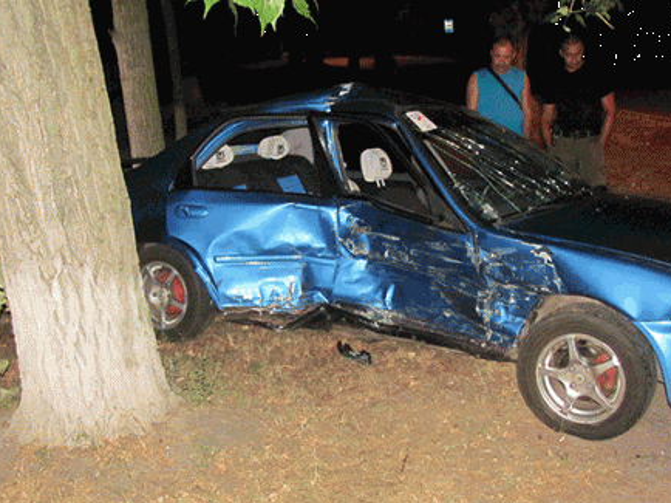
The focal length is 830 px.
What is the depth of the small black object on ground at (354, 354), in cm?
543.0
